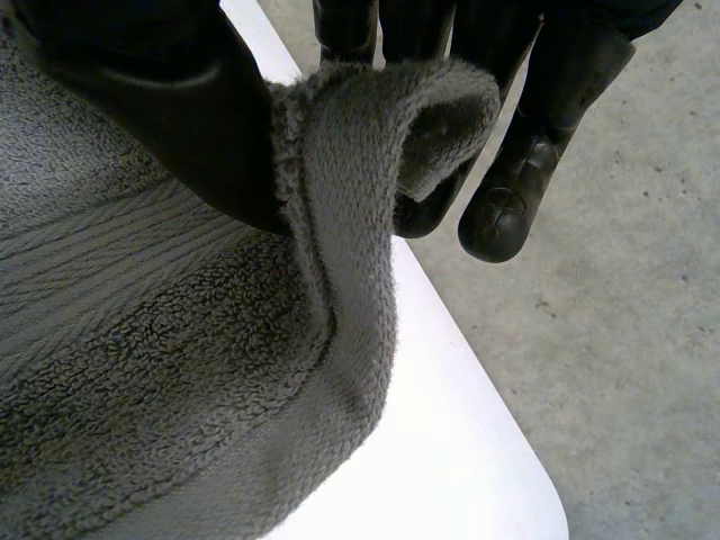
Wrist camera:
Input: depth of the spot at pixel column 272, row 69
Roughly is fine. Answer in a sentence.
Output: The range from the camera to the spot at pixel column 272, row 69 is 564 millimetres.
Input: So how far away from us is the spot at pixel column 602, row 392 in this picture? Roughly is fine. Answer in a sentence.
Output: The distance between the lens and the spot at pixel column 602, row 392 is 523 millimetres.
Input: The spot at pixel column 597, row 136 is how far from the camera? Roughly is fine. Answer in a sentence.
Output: The distance between the camera and the spot at pixel column 597, row 136 comes out to 490 millimetres.
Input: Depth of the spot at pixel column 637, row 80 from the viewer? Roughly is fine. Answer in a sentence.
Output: In camera coordinates, the spot at pixel column 637, row 80 has a depth of 468 millimetres.
